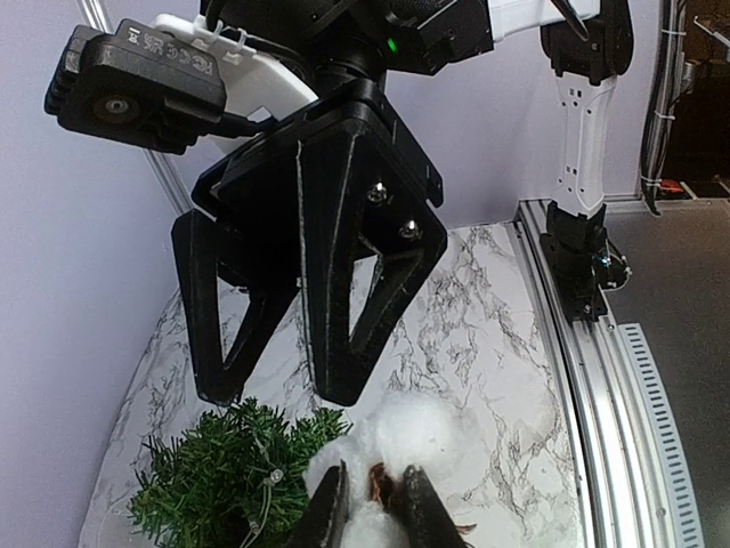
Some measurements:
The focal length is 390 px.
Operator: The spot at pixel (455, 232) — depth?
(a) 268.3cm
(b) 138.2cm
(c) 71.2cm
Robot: (c)
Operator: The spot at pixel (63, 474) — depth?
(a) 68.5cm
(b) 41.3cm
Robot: (b)
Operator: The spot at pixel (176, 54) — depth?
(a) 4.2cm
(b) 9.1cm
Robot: (b)
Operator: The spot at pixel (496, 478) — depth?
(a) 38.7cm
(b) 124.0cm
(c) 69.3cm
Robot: (a)
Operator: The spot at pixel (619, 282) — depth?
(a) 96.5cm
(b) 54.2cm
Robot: (b)
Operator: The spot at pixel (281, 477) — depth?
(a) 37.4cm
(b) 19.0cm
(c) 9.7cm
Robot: (b)
